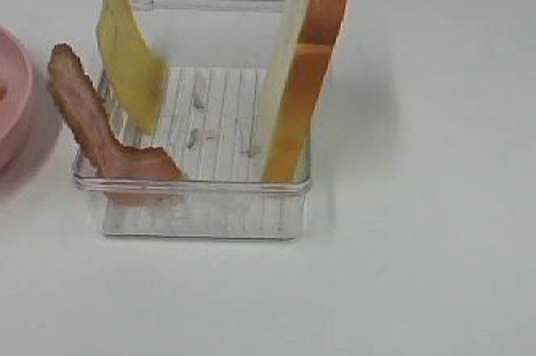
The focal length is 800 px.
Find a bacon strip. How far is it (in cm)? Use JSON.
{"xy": [77, 99], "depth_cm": 43.9}
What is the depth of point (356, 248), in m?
0.47
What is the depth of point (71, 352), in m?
0.42
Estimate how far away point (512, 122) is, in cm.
54.4
